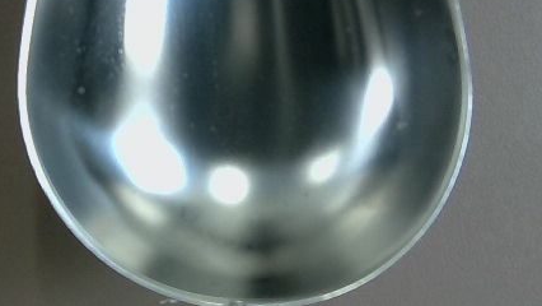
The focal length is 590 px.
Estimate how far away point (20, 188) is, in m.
0.172
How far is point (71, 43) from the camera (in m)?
0.132
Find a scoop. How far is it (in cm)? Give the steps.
Pixel: (246, 86)
Edges: (33, 165), (458, 165)
Span in pixels = 458 − 33 = 425 px
Actual span ≈ 9.7 cm
Depth = focal length × actual span / span in pixels = 590 × 9.7 / 425 = 13.5 cm
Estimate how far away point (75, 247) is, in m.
0.174
